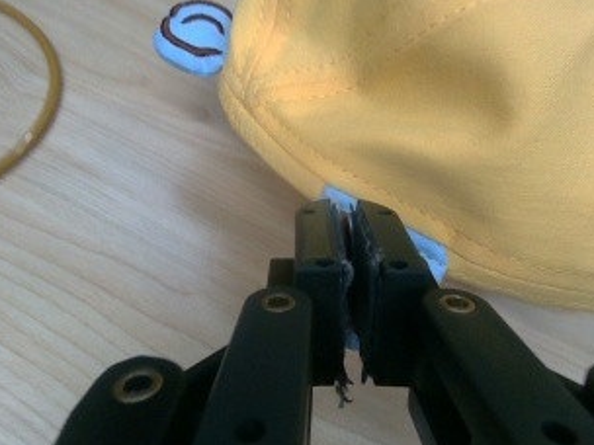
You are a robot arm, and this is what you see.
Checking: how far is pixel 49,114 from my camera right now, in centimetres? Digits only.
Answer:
22.5
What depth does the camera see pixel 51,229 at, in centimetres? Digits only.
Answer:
19.9
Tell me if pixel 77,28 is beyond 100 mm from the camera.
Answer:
yep
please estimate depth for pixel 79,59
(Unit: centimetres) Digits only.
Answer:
24.6
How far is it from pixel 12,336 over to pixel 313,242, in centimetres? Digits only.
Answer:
15.5
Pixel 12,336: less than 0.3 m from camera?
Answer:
yep
